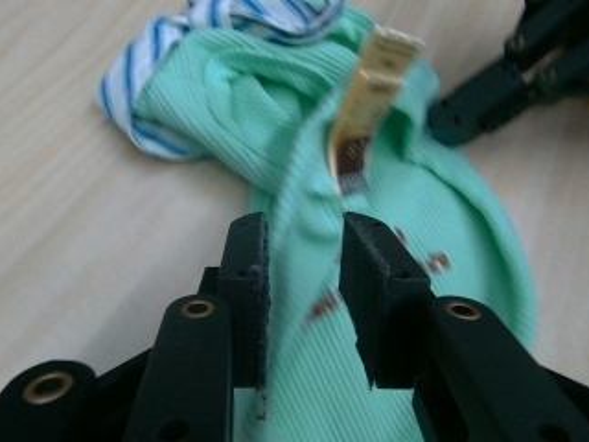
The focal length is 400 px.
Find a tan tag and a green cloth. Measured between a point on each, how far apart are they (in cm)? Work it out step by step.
Tan tag: pixel (363, 118), depth: about 14.7 cm
Green cloth: pixel (451, 240), depth: about 18.2 cm
Offset across the image: about 6.7 cm
Depth offset = 18.2 - 14.7 = 3.5 cm
Straight-line distance = sqrt(offset across the image^2 + depth offset^2) = sqrt(6.7^2 + 3.5^2) = 7.6 cm
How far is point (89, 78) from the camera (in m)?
0.191
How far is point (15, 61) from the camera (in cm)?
18.9
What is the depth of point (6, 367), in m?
0.138
